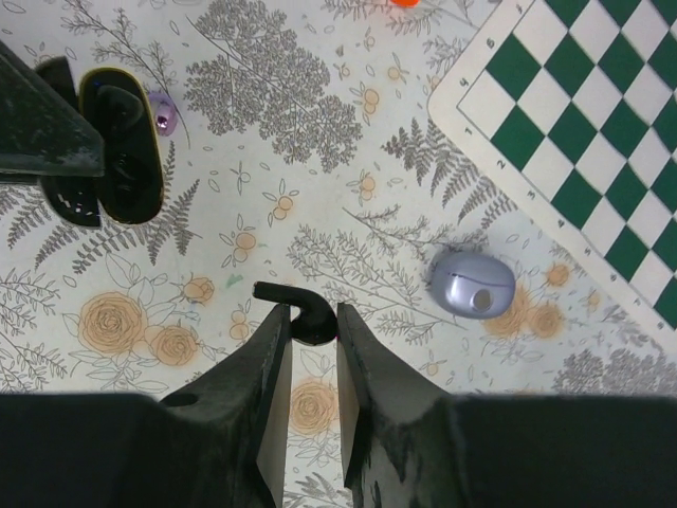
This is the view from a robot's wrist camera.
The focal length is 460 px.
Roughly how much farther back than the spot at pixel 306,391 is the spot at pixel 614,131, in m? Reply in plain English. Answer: About 0.065 metres.
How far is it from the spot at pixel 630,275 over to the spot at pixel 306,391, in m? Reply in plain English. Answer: About 0.300 metres.
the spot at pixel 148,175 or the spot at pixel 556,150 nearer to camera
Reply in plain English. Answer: Going with the spot at pixel 148,175.
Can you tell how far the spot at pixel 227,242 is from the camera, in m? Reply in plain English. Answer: 0.299 metres or so.
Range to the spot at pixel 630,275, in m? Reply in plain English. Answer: 0.408 metres.
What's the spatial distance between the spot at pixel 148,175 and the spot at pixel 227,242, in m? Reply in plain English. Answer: The distance is about 0.143 metres.
